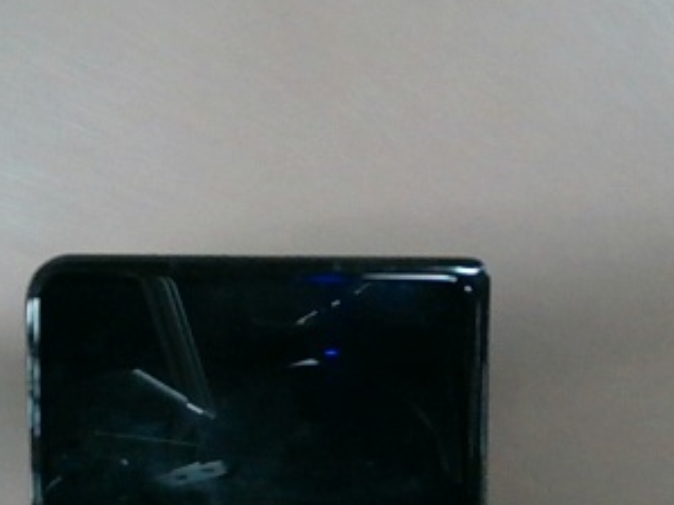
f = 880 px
<question>Distance between the spot at (231, 82) and the long slim black phone near (258, 463) please
Roughly is fine.</question>
<answer>3 in</answer>
<question>Could you check which is nearer to the camera, the spot at (28, 172) or the long slim black phone near (258, 463)?</question>
<answer>The long slim black phone near (258, 463)</answer>
<question>I'd like to know the distance between the spot at (120, 125) and the spot at (294, 375). Roughly is fine.</question>
<answer>3 in</answer>
<question>Q: distance between the spot at (641, 503) and the spot at (28, 172)? Roughly is fine.</question>
<answer>6 in</answer>
